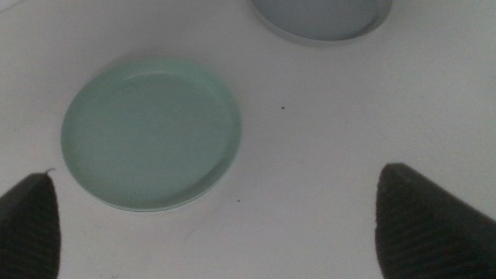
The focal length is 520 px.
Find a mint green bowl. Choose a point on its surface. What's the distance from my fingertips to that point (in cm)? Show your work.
Where the fingertips would meet: at (216, 210), depth ≈ 11.9 cm
Mint green bowl: at (151, 127), depth ≈ 57.8 cm
Ahead = object depth − fingertip depth = 57.8 − 11.9 = 45.9 cm
Right of the fingertips ≈ -5.7 cm
Down from the fingertips ≈ 2.8 cm
Straight-line distance = √(ahead² + right² + down²) = √(45.9² + (-5.7)² + 2.8²) = 46.3 cm
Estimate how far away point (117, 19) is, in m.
0.688
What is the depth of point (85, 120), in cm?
58.3
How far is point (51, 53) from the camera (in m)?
0.655
